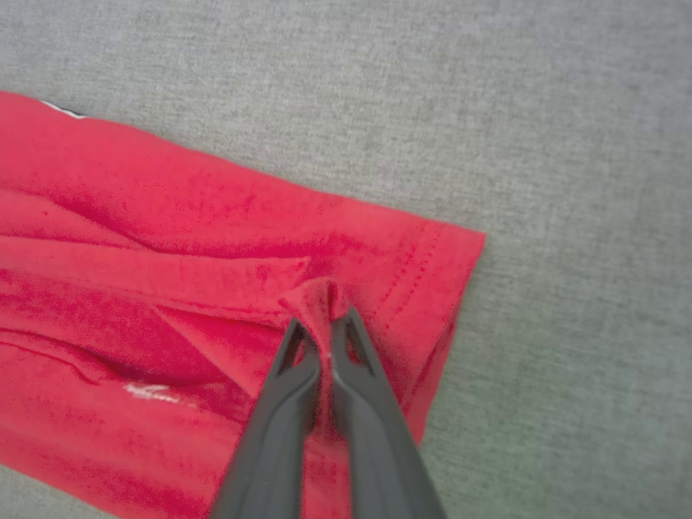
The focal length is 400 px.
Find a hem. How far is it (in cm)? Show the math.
Position in the image: (454, 288)
Edges: (375, 313), (453, 338)
Apparent span = √((453 - 375)² + (338 - 313)²) = 82 px
Actual span ≈ 2.5 cm
Depth = focal length × actual span / apparent span = 400 × 2.5 / 82 = 12.2 cm
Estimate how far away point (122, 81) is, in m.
0.160
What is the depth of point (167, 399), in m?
0.140
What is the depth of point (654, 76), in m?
0.119
